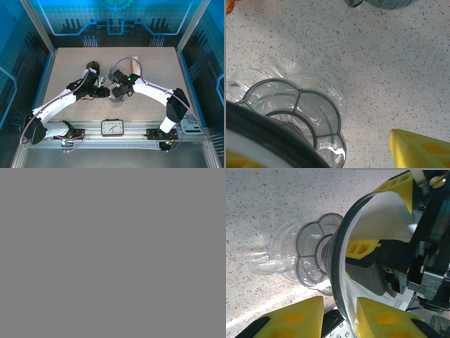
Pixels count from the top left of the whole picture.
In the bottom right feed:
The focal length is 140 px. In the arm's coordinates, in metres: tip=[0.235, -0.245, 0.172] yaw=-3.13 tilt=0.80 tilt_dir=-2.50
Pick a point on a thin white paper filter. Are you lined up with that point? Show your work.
Thin white paper filter: pixel (379, 215)
Where the gripper would land if it went straight down: (339, 303)
Gap right in the image ~ 0.030 m
Gap up in the image ~ 0.063 m
Image right, in the arm's axes = (cos(yaw), sin(yaw)) = (cos(-3.13), sin(-3.13)) = (-1.000, -0.012)
Image up, in the arm's axes = (-sin(yaw), cos(yaw)) = (0.012, -1.000)
Move = gap right * image right + gap up * image up = 0.030 * (-1.000, -0.012) + 0.063 * (0.012, -1.000) = (-0.029, -0.063) m
Goal = tip + move = (0.235, -0.245) + (-0.029, -0.063) = (0.206, -0.308) m
Length of the move = sqrt((-0.029)**2 + (-0.063)**2) = 0.069 m
Lined up (within 0.02 m)? 0.069 >= 0.02, so no
